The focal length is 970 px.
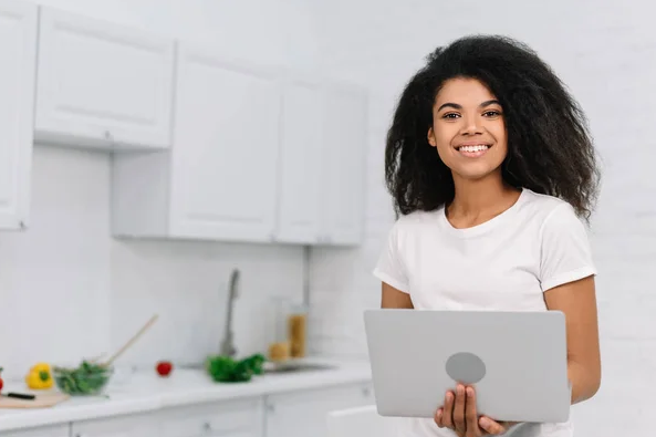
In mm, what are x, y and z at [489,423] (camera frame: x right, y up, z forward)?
(289, -366, 1740)

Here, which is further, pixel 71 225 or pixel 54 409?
pixel 71 225

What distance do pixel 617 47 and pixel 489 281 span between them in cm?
231

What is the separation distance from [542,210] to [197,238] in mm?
2078

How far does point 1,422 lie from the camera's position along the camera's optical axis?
8.92 feet

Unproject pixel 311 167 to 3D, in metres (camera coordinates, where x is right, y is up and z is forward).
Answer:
(-0.07, 0.22, 4.25)

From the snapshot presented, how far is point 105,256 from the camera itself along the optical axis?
3817mm

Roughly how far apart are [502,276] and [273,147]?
2321 mm

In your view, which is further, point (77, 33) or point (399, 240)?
point (77, 33)

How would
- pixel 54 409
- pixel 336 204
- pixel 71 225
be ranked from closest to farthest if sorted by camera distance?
pixel 54 409 → pixel 71 225 → pixel 336 204

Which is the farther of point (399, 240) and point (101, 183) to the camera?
point (101, 183)

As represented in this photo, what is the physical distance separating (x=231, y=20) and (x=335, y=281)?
131 centimetres

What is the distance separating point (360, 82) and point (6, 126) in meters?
1.96

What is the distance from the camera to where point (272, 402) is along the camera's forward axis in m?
3.66

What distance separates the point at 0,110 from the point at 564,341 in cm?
208

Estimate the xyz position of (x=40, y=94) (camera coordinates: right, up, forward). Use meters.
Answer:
(-0.94, 0.40, 3.17)

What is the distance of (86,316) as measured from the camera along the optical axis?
12.3ft

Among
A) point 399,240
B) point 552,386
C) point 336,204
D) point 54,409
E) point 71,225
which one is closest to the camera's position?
point 552,386

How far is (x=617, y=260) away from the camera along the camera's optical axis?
12.4 ft

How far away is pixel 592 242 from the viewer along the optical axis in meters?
3.87

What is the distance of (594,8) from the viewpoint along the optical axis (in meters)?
3.93

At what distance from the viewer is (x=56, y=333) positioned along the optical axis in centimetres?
364

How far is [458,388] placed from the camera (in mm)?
1725
